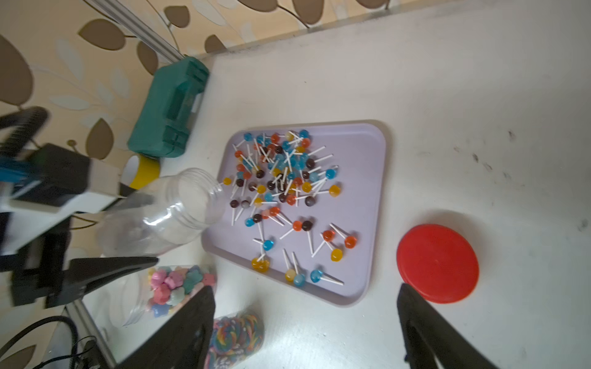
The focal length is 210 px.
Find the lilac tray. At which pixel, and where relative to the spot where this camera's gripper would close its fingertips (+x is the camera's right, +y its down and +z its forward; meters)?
[360,160], offset (0.082, -0.076, 0.188)

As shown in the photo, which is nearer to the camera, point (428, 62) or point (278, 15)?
point (428, 62)

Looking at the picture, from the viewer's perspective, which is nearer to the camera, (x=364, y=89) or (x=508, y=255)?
(x=508, y=255)

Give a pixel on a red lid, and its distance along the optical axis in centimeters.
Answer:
(437, 263), 19.2 centimeters

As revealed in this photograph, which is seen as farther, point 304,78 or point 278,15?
point 278,15

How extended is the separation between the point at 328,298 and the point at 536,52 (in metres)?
0.344

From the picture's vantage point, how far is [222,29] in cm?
51.3

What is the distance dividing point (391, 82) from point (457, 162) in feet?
0.448

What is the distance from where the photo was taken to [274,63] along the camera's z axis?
432 millimetres

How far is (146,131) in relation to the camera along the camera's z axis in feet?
1.708

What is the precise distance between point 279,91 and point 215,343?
377mm

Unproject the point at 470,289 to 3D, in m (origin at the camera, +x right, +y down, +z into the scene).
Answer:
(0.147, 0.088, 0.178)

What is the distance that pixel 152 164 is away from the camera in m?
0.534

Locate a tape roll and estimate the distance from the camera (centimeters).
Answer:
[142,172], 51.0 centimeters

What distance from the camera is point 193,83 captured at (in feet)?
1.711

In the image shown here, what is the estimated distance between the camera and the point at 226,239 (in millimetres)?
365

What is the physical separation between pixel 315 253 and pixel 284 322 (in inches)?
3.76

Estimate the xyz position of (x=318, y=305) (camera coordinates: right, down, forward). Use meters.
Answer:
(0.023, 0.148, 0.262)

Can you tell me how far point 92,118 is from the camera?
57.3cm

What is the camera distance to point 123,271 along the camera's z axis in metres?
0.242

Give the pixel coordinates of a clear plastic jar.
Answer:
(166, 214)
